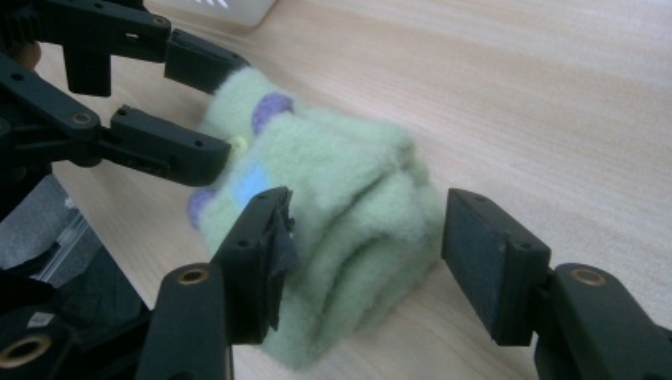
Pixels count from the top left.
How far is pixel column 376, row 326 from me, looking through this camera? roughly 130 mm
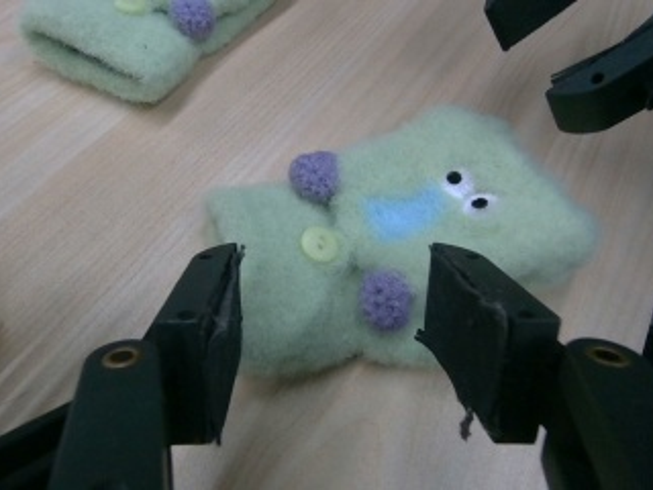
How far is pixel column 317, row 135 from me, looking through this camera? roughly 166 mm
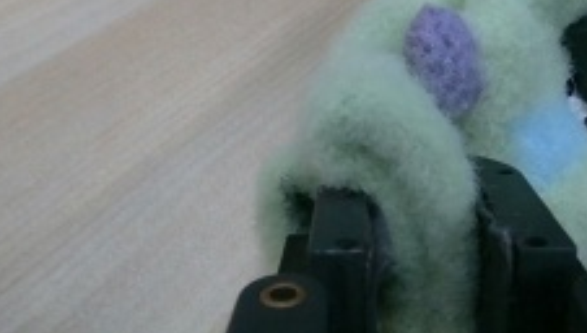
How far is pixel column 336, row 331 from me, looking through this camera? roughly 74 mm
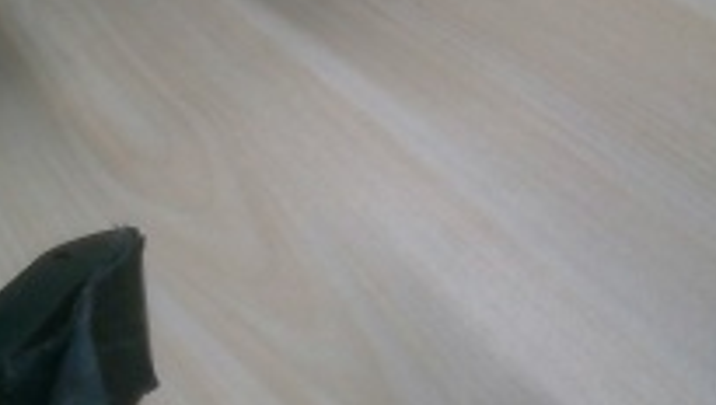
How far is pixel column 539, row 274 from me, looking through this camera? roughly 166 mm
